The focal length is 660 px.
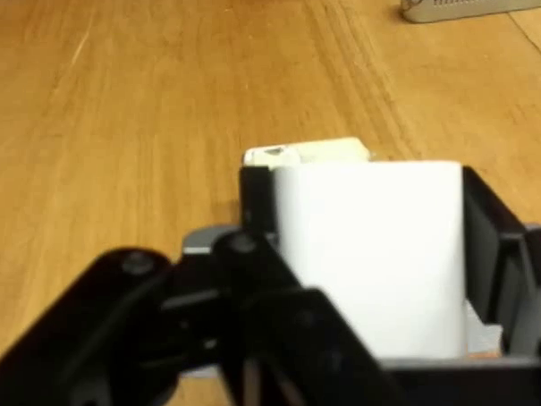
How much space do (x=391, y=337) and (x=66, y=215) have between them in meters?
0.163

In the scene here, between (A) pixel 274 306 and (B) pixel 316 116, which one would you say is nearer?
(A) pixel 274 306

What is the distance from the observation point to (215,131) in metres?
0.299

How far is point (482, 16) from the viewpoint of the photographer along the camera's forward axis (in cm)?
37.0

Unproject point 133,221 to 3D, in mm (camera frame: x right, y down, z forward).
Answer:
(-54, 7, 256)

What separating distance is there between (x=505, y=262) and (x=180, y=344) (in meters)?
0.067

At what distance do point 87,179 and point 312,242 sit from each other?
0.165 meters

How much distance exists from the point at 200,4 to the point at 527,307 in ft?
1.094

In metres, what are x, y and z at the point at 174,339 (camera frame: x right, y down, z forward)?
(-0.017, 0.024, 0.118)

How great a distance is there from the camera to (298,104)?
1.023ft

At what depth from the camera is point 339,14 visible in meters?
0.382

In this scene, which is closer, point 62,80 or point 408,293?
point 408,293

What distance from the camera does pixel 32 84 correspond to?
339 millimetres

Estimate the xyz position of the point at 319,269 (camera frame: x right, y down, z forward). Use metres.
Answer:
(0.010, 0.014, 0.139)

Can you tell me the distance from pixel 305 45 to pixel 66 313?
278 mm

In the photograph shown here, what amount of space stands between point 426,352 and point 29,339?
0.269ft

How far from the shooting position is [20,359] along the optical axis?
9.3 cm

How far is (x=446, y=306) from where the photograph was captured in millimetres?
141

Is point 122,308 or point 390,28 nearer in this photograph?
point 122,308

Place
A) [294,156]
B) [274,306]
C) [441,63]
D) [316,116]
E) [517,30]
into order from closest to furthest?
[274,306] → [294,156] → [316,116] → [441,63] → [517,30]

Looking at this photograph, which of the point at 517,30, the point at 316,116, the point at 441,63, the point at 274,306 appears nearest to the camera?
the point at 274,306

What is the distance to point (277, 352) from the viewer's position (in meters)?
0.090

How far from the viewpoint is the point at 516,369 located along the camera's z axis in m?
0.096
